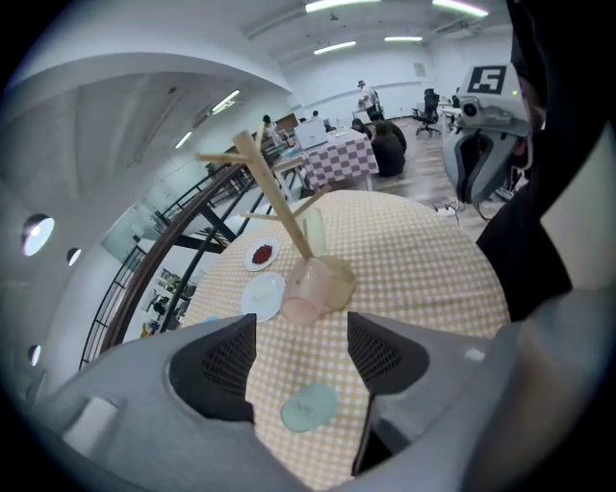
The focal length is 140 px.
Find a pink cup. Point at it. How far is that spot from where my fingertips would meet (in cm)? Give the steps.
Where the fingertips would meet: at (313, 310), depth ~ 11.0 cm
Pink cup: at (309, 279), depth ~ 22.2 cm
Forward = object depth - fingertip depth = 22.2 - 11.0 = 11.2 cm
Right of the fingertips ~ 0.1 cm
Down from the fingertips ~ 0.2 cm
Total distance = sqrt(forward**2 + right**2 + down**2) = sqrt(11.2**2 + 0.1**2 + 0.2**2) = 11.2 cm
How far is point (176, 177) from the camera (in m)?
4.205
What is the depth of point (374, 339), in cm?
6.3
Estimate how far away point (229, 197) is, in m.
4.145
